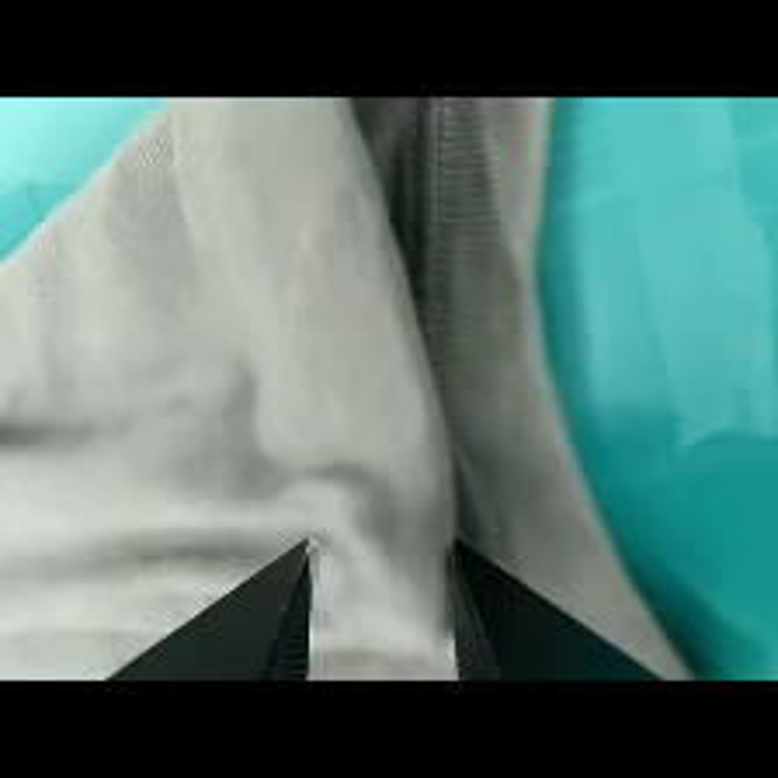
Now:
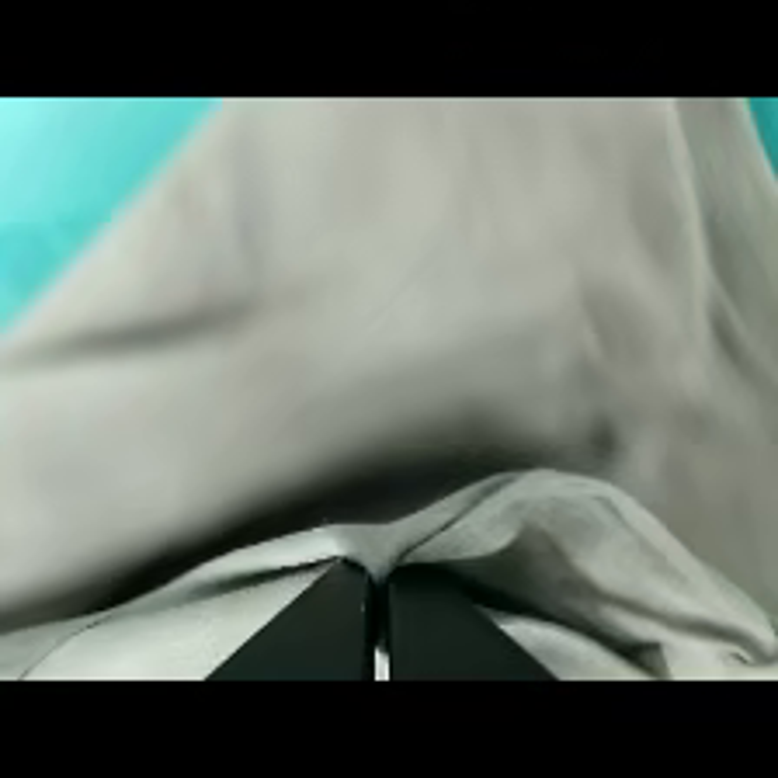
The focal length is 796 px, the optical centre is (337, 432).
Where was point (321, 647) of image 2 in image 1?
on the gripper
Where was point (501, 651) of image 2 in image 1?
on the gripper
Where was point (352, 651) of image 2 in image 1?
on the gripper
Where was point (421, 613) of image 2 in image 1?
on the gripper
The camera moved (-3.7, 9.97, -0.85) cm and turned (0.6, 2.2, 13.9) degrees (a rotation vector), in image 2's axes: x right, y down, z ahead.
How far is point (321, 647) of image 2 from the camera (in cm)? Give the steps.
Match in image 1: it moves with the camera, so can't triangulate
Depth by eye ≈ 13.6 cm
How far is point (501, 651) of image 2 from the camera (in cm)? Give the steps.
Match in image 1: it moves with the camera, so can't triangulate
Depth by eye ≈ 13.4 cm
